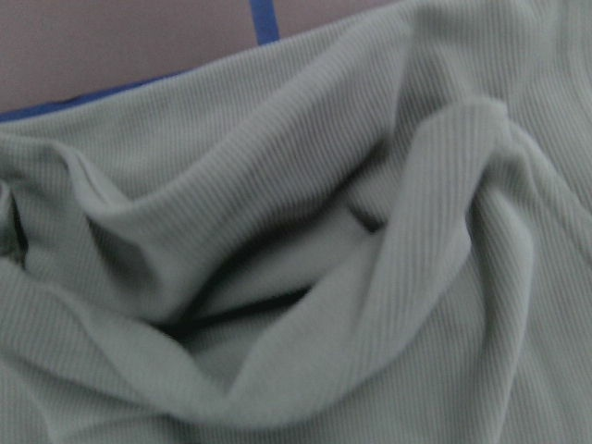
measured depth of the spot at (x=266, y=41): 18.2 cm
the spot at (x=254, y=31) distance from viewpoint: 18.3 cm
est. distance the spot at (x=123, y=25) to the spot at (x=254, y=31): 5.8 cm
